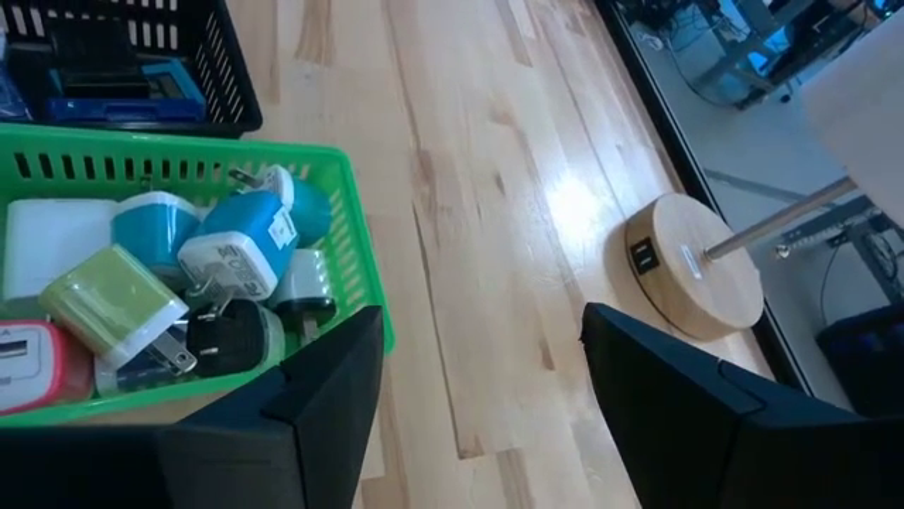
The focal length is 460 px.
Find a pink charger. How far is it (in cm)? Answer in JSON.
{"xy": [45, 359], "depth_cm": 14.6}
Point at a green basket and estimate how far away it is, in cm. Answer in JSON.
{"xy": [61, 163], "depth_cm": 18.7}
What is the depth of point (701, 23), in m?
3.21
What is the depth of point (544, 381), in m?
0.31
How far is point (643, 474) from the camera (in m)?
0.08
